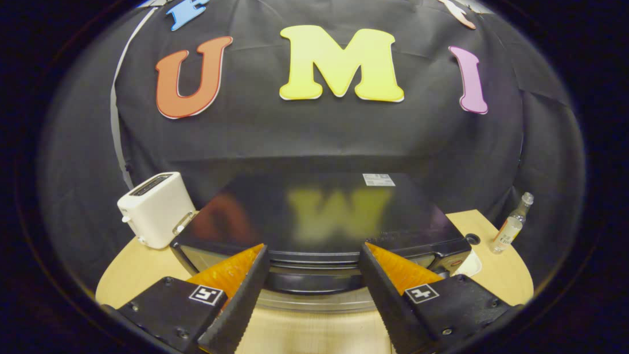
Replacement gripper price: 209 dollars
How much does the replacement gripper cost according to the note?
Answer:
The replacement gripper costs 209 dollars.
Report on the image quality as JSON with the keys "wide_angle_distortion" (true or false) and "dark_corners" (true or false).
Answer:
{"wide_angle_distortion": true, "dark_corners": true}
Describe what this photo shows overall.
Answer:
A two-fingered gripper reaches toward a glossy black, box-shaped appliance. A white toaster stands to the left and a clear bottle to the right. Behind them, colourful letters including U, M and I hang on dark fabric.
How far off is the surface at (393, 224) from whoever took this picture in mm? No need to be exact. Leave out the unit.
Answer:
185
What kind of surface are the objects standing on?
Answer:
A light wooden tabletop
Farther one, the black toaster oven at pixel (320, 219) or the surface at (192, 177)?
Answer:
surface at (192, 177)
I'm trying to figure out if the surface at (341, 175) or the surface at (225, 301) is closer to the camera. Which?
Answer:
surface at (225, 301)
